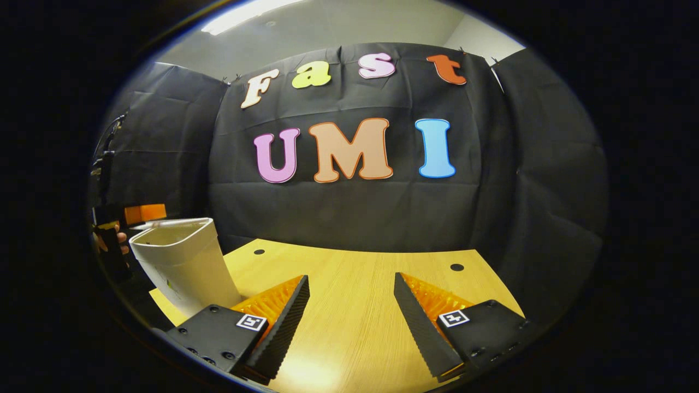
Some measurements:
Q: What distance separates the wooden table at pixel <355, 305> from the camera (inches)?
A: 17.6 inches, roughly.
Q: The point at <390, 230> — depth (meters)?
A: Maybe 0.822 meters.
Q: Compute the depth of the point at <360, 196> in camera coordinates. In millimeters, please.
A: The camera is 826 millimeters from the point at <360, 196>.
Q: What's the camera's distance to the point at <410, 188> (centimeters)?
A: Its depth is about 75.5 centimeters.
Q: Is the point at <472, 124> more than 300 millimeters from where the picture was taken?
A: Yes.
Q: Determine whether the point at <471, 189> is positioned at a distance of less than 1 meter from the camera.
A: Yes.
